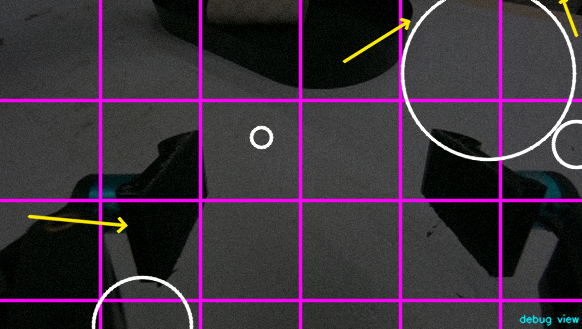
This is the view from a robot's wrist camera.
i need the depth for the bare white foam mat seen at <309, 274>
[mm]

146

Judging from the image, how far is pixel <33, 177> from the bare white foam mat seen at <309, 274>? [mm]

201

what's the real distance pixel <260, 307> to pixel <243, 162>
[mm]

91

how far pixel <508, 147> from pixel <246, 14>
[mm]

258

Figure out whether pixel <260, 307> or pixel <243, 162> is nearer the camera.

pixel <260, 307>

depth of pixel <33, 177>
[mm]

205

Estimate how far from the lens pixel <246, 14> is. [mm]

301

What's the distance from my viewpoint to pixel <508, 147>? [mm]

187

